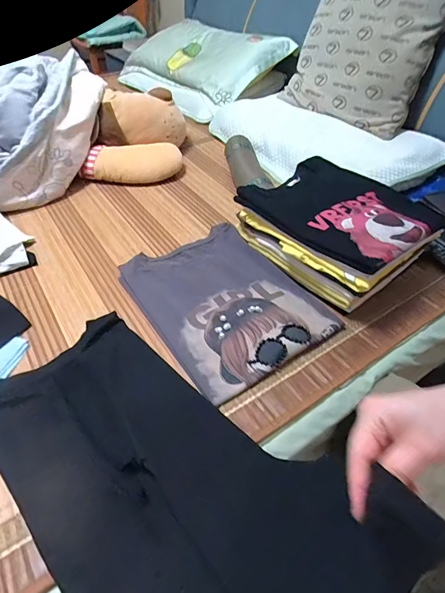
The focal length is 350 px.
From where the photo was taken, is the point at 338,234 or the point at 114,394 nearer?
the point at 114,394

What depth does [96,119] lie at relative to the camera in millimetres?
1015

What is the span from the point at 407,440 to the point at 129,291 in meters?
0.546

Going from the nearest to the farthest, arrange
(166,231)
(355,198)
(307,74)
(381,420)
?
(381,420) → (355,198) → (166,231) → (307,74)

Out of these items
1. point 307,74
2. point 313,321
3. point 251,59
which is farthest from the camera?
point 251,59

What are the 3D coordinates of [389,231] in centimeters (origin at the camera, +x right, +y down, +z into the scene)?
(29.8, -11.6, 62.8)

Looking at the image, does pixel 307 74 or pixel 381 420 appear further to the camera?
pixel 307 74

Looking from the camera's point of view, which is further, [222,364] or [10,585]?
[222,364]

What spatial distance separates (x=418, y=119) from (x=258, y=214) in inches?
29.28

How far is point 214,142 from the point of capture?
3.983 feet

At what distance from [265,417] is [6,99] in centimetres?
95.7

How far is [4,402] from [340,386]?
506 mm

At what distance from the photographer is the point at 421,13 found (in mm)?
964

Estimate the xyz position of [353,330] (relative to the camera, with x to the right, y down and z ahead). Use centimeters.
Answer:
(23.5, 6.1, 63.2)

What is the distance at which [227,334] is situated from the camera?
0.604 metres

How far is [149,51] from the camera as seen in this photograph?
1595 millimetres

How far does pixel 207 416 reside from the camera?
500 mm

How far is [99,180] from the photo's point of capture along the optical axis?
1.006m

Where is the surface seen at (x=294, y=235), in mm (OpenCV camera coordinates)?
(138, -117, 678)

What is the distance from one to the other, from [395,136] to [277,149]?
345 mm

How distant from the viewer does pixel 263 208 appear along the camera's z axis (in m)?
0.725

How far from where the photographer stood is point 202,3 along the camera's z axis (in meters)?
1.880

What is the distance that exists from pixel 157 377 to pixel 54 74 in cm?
95.9
